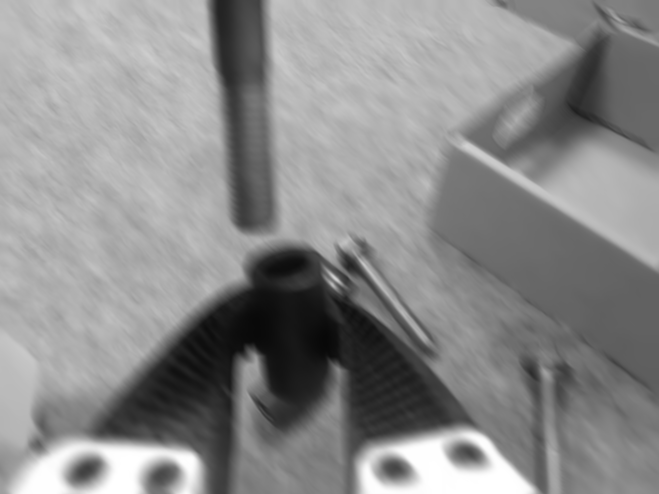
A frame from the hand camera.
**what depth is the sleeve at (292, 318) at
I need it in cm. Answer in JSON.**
{"result_cm": 11.7}

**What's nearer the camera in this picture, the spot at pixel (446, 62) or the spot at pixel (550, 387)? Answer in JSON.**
{"result": "spot at pixel (550, 387)"}

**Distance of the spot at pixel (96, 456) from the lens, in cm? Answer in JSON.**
{"result_cm": 7.7}

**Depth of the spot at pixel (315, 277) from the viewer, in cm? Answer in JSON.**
{"result_cm": 11.6}

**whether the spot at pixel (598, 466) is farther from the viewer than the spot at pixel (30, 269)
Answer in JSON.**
{"result": false}

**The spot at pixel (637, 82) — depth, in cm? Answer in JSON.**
{"result_cm": 31.1}

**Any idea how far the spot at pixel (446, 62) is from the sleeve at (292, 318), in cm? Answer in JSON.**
{"result_cm": 35.1}

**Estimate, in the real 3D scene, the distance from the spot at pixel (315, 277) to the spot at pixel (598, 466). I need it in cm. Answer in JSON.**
{"result_cm": 16.9}

